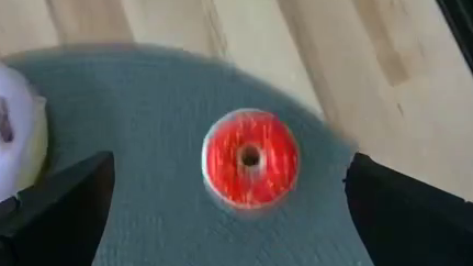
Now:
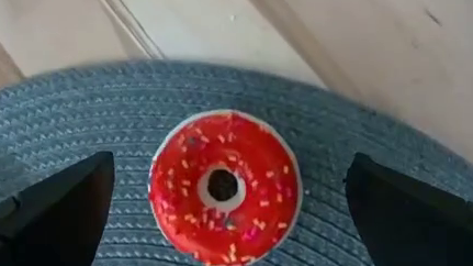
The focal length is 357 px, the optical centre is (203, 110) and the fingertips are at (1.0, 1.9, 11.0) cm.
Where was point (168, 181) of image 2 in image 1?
[223, 142]
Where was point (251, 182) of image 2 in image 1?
[270, 158]
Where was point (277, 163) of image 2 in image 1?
[289, 152]
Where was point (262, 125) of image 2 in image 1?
[285, 127]
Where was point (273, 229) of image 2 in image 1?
[277, 188]
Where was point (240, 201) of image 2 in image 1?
[261, 168]
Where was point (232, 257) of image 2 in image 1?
[247, 198]
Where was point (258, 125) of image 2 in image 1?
[283, 127]
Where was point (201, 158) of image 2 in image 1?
[242, 136]
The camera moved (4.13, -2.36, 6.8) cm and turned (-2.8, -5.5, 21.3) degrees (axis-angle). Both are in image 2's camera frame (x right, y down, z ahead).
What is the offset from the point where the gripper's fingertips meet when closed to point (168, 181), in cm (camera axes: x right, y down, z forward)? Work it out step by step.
Same point in image 1: (223, 142)
Lens distortion: small
Without the rotation = (223, 142) rotated by (2.8, 5.5, -21.3) degrees = (264, 109)
Parallax in x = 264 - 168 = 96 px
Pixels from centre = 264 - 203 = 61 px
Depth = (focal length × move right - pixels from centre × move ahead) / parallax = (357 × 4.13 - 61 × 6.8) / 96 = (1474.41 - 414.8) / 96 = 1059.61 / 96 = 11.0 cm
Right of the camera = (x - centre x) × depth / focal length = (168 - 203) × 11.0 / 357 = -1.1 cm
Down from the camera = (y - centre y) × depth / focal length = (181 - 110) × 11.0 / 357 = 2.2 cm
From the fingertips = (right, down, depth) - fingertips = (-1.1, 2.2, 11.0) - (1.0, 1.9, 11.0) = (-2.1, 0.3, 0.0) cm
Between the fingers? maybe
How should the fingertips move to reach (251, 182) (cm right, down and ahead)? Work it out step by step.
Same point in image 1: (270, 158)
Lens distortion: small
Without the rotation = (270, 158) rotated by (2.8, 5.5, -21.3) degrees = (315, 107)
Parallax in y = 107 - 182 = -75 px
Pixels from centre = 107 - 110 = -3 px
Depth = (focal length × move down - pixels from centre × move ahead) / parallax = (357 × (-2.36) - (-3) × 6.8) / (-75) = (-842.52 - (-20.4)) / (-75) = -822.12 / (-75) = 11.0 cm
Right of the camera = (x - centre x) × depth / focal length = (251 - 203) × 11.0 / 357 = 1.5 cm
Down from the camera = (y - centre y) × depth / focal length = (182 - 110) × 11.0 / 357 = 2.2 cm
From the fingertips = (right, down, depth) - fingertips = (1.5, 2.2, 11.0) - (1.0, 1.9, 11.0) = (0.5, 0.3, 0.0) cm
Between the fingers? yes
